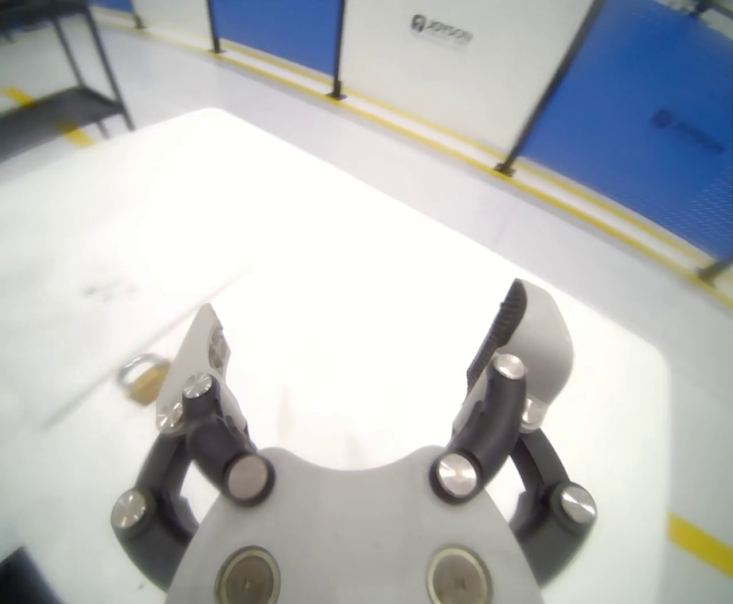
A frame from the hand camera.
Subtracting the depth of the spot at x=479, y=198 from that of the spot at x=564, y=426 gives -4.3 feet.
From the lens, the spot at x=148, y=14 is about 7.6 feet away.
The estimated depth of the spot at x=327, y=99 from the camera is 6.8 feet.
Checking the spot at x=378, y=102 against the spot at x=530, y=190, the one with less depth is the spot at x=530, y=190.
